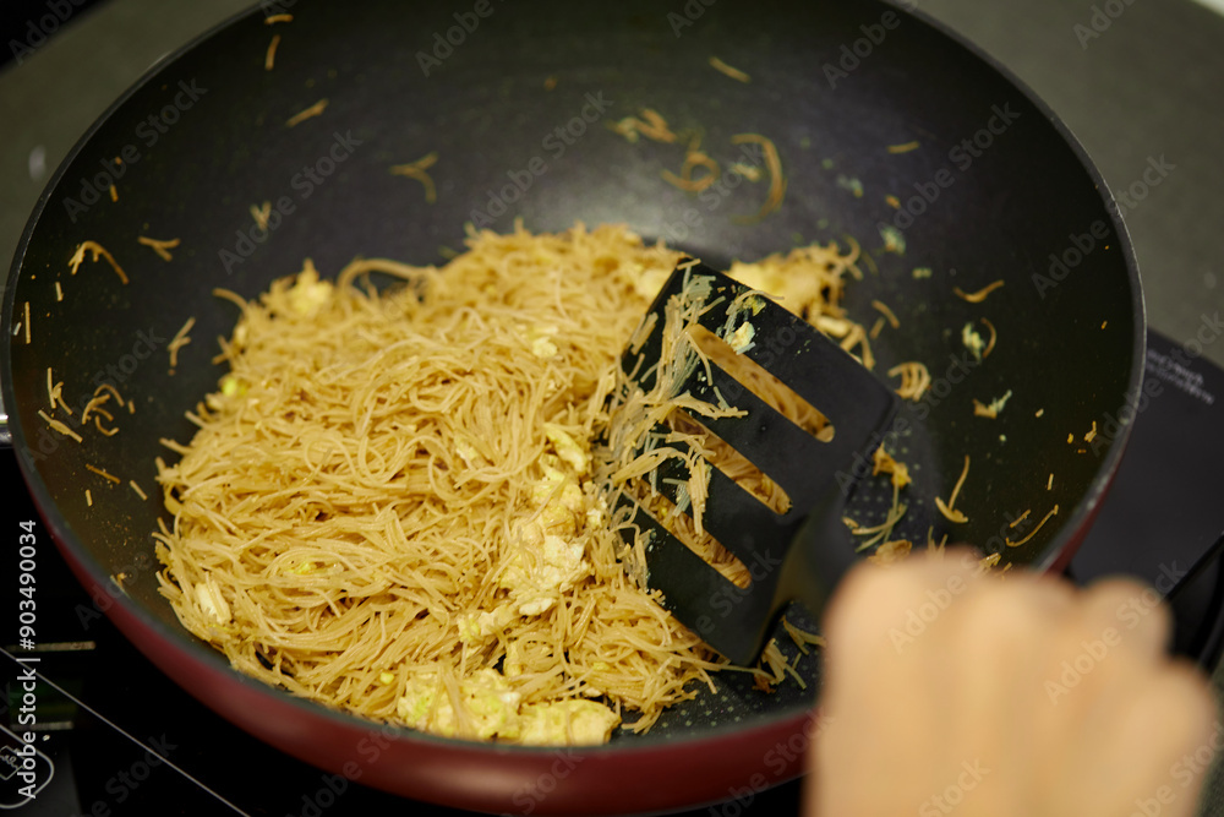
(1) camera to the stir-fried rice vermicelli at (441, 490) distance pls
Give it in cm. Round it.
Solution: Approximately 31 cm
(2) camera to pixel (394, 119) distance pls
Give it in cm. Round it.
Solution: Approximately 37 cm
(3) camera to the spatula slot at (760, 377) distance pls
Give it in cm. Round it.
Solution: Approximately 31 cm
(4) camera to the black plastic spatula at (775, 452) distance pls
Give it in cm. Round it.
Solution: Approximately 27 cm
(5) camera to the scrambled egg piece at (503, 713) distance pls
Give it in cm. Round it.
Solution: Approximately 28 cm
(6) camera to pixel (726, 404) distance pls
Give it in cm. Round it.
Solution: Approximately 28 cm
